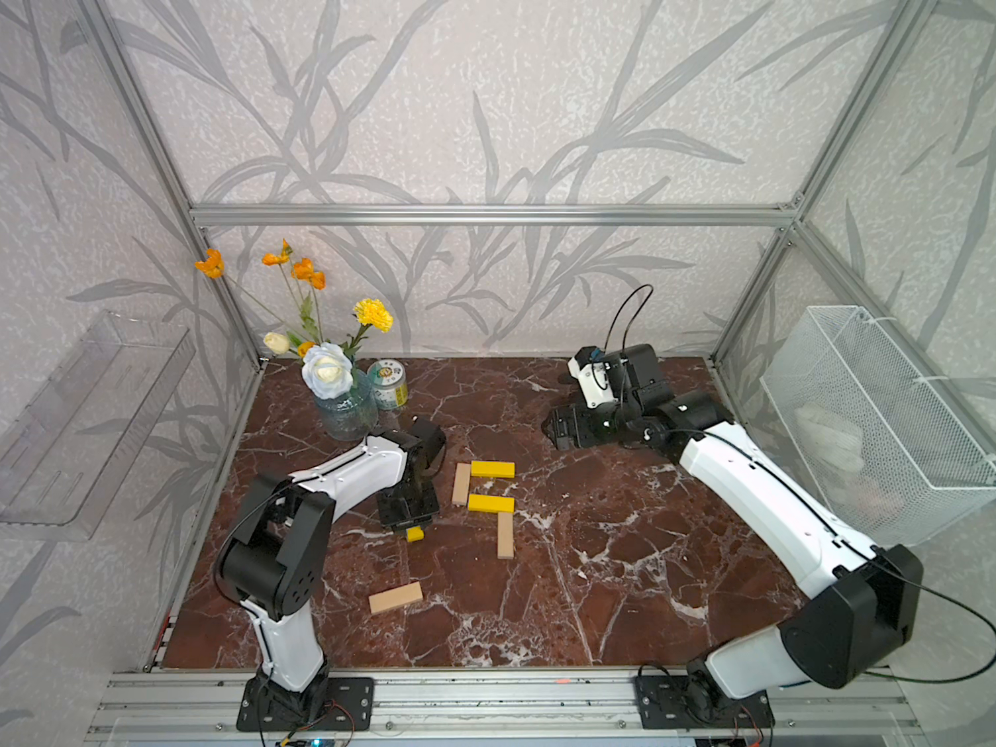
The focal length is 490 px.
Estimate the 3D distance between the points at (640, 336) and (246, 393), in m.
1.009
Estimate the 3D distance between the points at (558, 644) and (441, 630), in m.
0.197
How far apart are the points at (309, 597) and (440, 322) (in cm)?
79.6
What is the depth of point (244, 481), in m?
1.021
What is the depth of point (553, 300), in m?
1.157
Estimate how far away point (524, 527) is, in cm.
94.6
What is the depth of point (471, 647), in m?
0.807
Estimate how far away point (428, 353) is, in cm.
126.4
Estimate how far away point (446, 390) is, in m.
1.174
